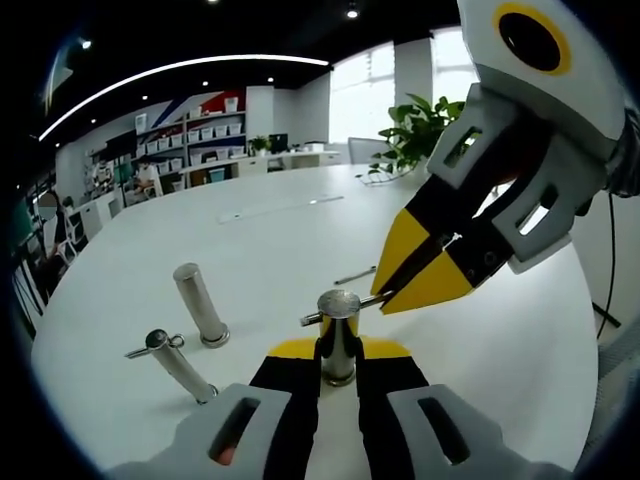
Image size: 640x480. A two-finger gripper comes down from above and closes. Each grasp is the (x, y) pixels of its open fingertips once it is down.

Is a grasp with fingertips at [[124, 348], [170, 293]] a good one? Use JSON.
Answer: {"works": false, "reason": "misses"}

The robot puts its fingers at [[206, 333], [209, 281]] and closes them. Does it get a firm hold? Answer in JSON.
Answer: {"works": true}

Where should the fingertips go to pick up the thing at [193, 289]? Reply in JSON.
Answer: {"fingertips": [[175, 327], [220, 285]]}

